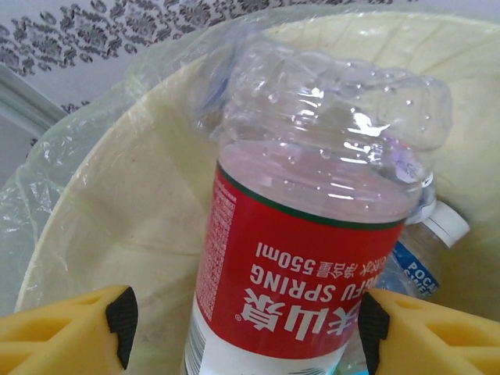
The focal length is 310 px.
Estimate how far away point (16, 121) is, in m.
0.410
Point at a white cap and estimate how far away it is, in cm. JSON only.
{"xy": [448, 226], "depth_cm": 21.5}
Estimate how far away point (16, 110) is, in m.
0.404
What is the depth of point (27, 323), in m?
0.069
